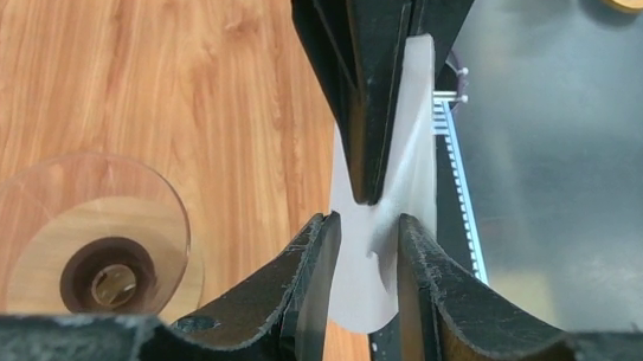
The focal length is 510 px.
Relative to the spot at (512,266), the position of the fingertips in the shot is higher.
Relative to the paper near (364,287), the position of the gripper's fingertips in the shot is higher.
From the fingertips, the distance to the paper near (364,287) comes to 0.05 m.
